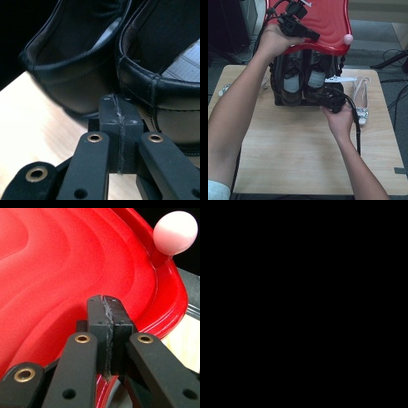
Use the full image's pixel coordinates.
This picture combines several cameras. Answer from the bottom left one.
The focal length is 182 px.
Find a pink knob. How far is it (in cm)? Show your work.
Location: (175, 232)
Opposite edges: (161, 218), (189, 246)
Apparent size = sqrt((189 - 161)^2 + (246 - 218)^2) = 40 px
Physical size: about 3.1 cm
Distance = focal length * physical size / apparent size = 182 * 3.1 / 40 = 14.1 cm
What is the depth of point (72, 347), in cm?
6.9
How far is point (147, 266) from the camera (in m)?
0.161
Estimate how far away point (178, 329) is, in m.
0.490
